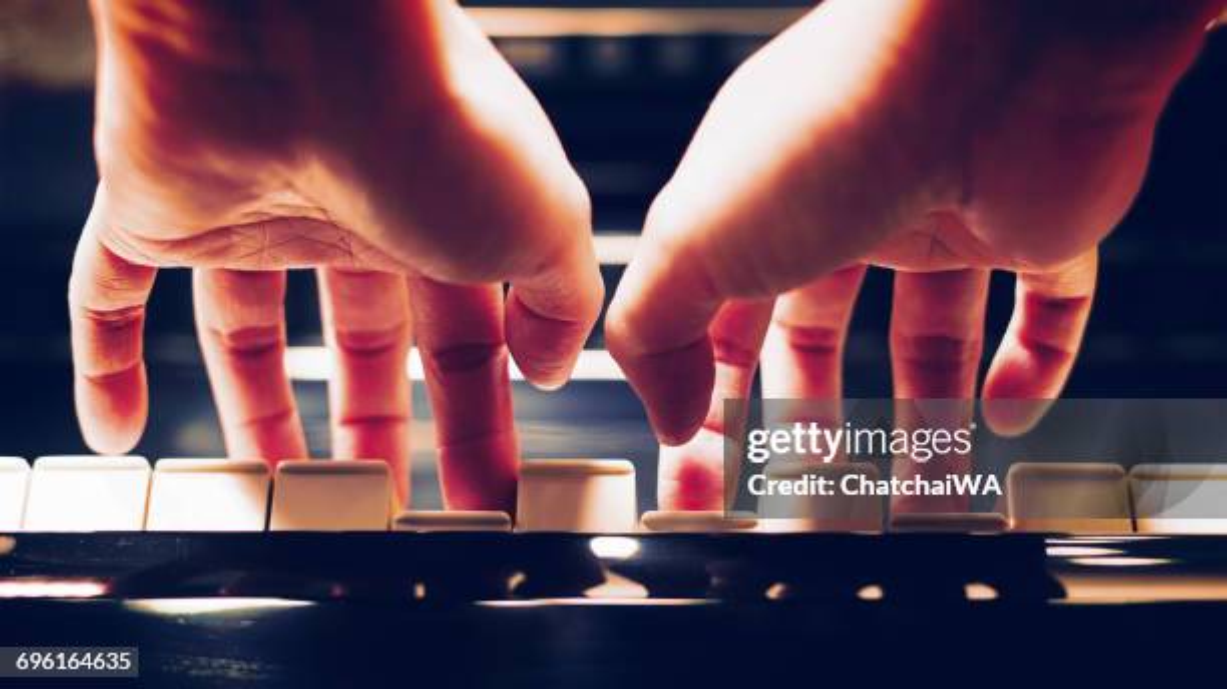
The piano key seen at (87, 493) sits 29.5 cm from the camera.
